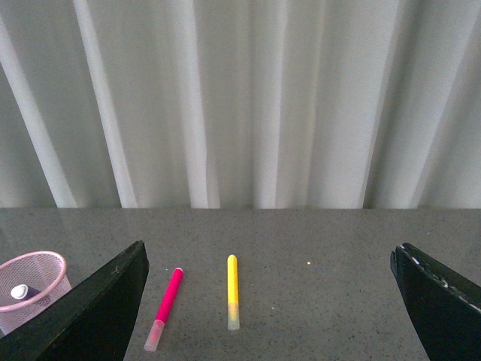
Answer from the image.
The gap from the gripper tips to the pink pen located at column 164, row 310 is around 0.36 metres.
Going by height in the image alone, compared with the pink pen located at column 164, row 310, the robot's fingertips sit higher.
